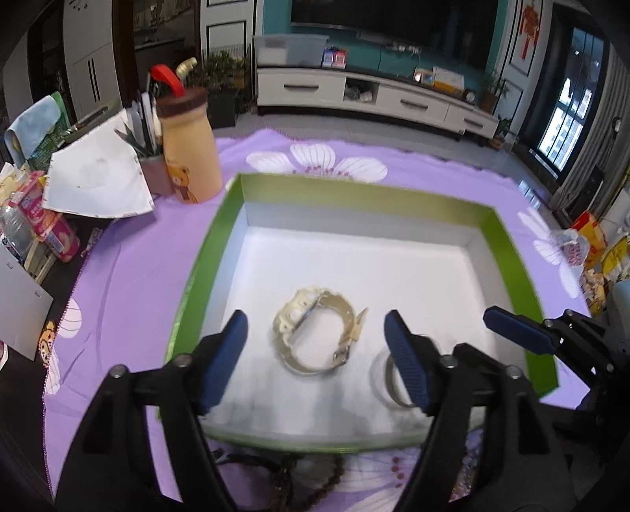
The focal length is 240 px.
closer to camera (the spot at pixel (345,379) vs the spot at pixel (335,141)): the spot at pixel (345,379)
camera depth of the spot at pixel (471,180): 393 mm
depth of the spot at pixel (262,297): 210 mm
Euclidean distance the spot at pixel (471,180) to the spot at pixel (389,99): 1433 mm
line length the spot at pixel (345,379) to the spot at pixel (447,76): 2304 mm
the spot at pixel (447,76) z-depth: 1428 mm
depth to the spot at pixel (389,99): 1439 mm
